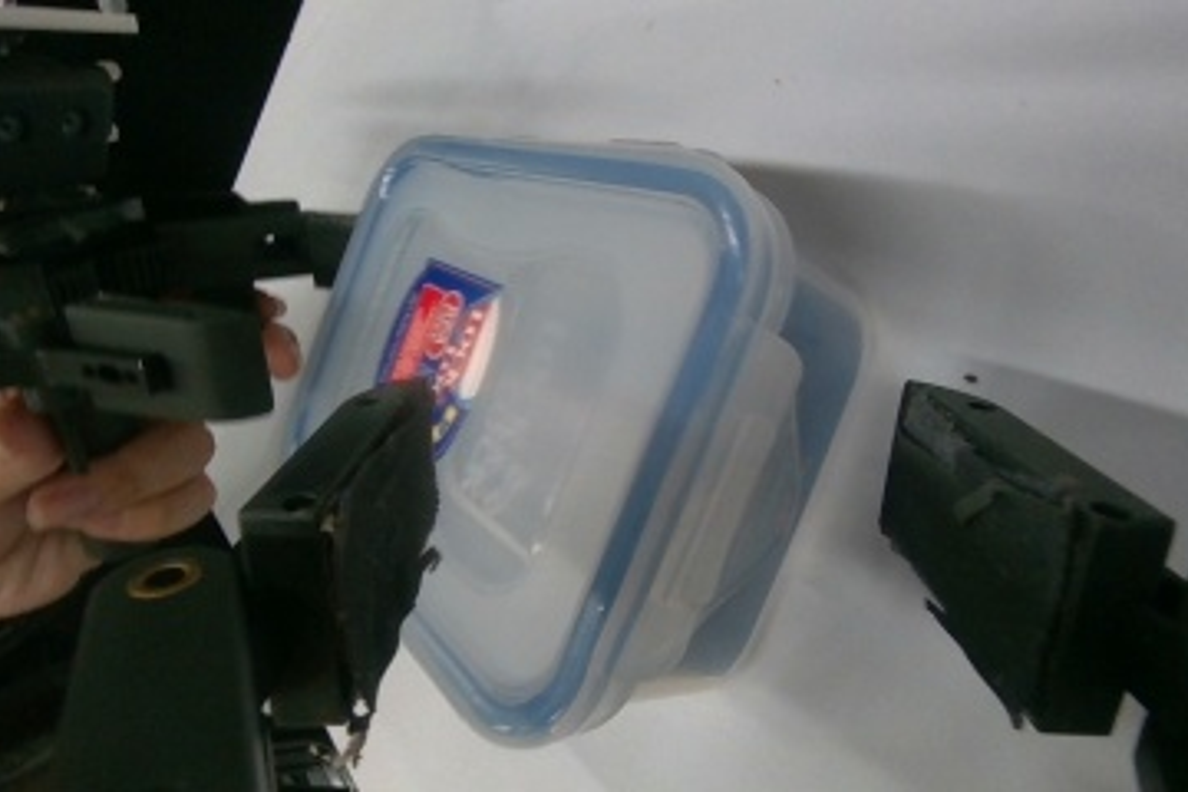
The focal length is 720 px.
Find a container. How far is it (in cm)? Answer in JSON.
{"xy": [569, 275], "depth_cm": 11.7}
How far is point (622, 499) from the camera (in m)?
0.099
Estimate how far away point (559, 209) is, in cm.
12.3
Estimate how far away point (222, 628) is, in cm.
6.1
